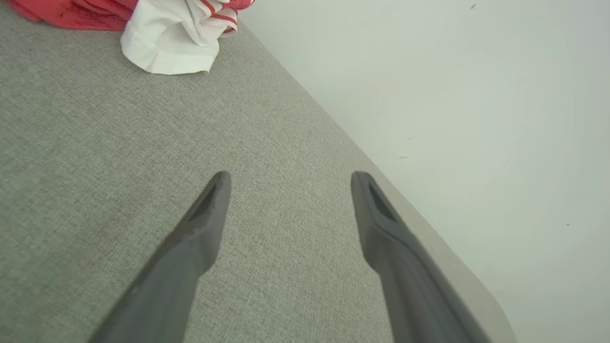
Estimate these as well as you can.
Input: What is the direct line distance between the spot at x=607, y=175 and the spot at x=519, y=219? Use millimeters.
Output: 183 mm
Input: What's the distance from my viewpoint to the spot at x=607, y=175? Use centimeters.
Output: 61.7 cm
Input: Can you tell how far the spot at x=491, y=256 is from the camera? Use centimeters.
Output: 79.2 cm
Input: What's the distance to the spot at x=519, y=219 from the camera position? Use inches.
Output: 27.9 in
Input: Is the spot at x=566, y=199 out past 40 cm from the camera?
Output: Yes
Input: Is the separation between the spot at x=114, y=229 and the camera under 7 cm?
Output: No
